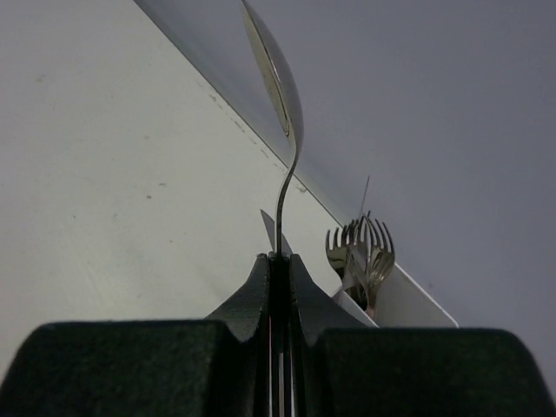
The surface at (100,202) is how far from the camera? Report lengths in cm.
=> Approx. 40.7 centimetres
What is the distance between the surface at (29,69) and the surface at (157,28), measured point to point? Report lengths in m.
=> Approx. 0.257 metres
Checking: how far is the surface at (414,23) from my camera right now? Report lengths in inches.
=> Approx. 14.3 inches
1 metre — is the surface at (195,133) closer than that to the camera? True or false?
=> True
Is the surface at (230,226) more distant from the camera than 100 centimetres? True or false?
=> False
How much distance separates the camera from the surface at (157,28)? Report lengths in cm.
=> Approx. 66.2 centimetres
